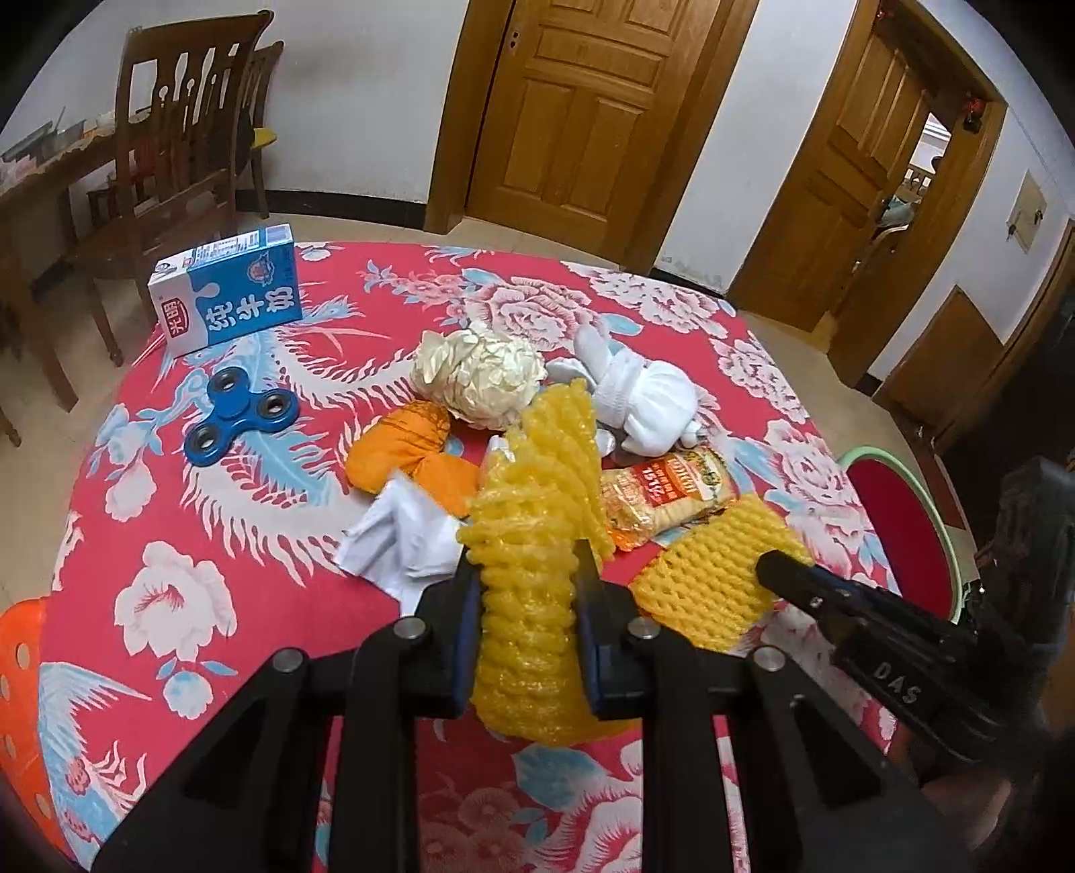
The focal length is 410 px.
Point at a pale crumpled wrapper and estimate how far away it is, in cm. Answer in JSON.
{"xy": [477, 369], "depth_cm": 18.6}
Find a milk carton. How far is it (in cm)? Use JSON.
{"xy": [228, 295], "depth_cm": 20.5}
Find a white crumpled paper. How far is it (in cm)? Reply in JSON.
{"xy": [396, 537], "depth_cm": 15.4}
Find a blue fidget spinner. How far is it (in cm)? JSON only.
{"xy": [238, 416], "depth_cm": 18.3}
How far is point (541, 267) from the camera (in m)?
0.375
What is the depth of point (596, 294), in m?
0.366
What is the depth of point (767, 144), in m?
1.055
